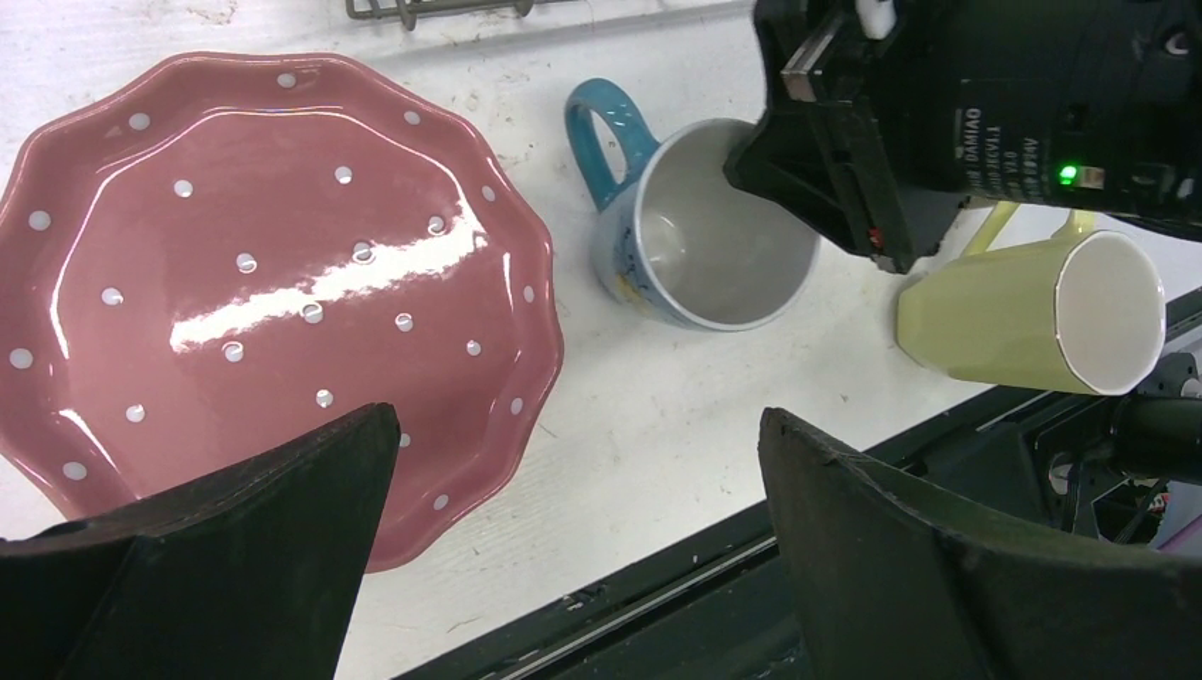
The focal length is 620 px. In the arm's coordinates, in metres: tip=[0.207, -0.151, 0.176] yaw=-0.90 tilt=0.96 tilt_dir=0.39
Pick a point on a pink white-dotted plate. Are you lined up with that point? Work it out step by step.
Pink white-dotted plate: at (270, 269)
Spot straight below the gripper: (487, 394)
Offset right in the picture ~ -0.083 m
Offset up in the picture ~ 0.048 m
Picture right, in the arm's axes = (cos(yaw), sin(yaw)) = (cos(-0.90), sin(-0.90)) = (0.622, -0.783)
Picture up, in the arm's axes = (-sin(yaw), cos(yaw)) = (0.783, 0.622)
Move = offset right * picture right + offset up * picture up = -0.083 * (0.622, -0.783) + 0.048 * (0.783, 0.622) = (-0.014, 0.095) m
New position = tip + move = (0.207, -0.151) + (-0.014, 0.095) = (0.193, -0.056) m
Distance to move = sqrt((-0.014)**2 + 0.095**2) = 0.096 m
Lined up (within 0.02 m)? 0.096 >= 0.02, so no
